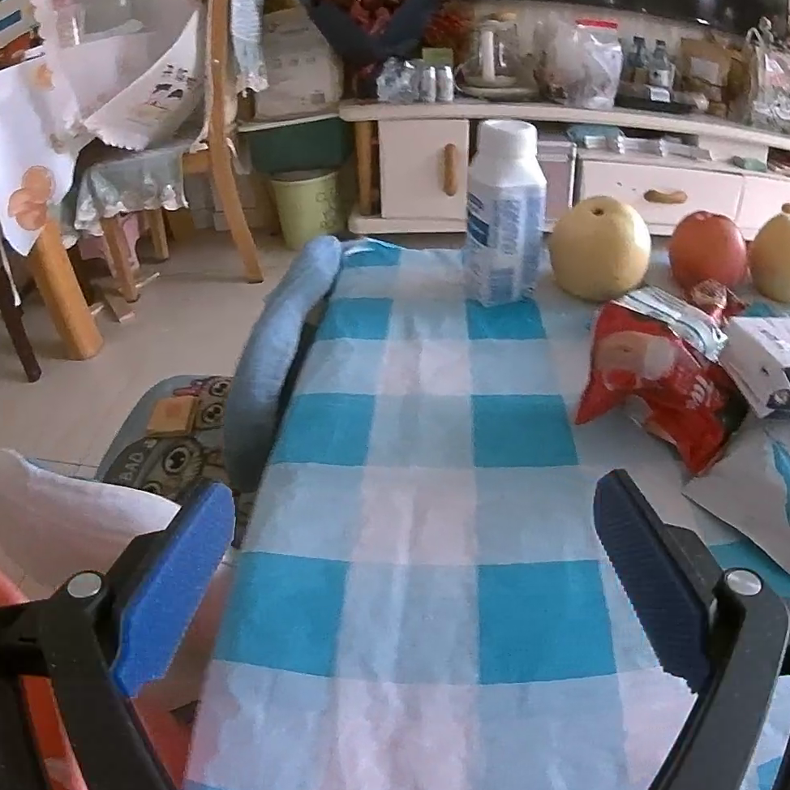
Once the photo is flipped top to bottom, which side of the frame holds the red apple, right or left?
right
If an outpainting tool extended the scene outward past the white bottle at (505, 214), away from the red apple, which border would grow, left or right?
left
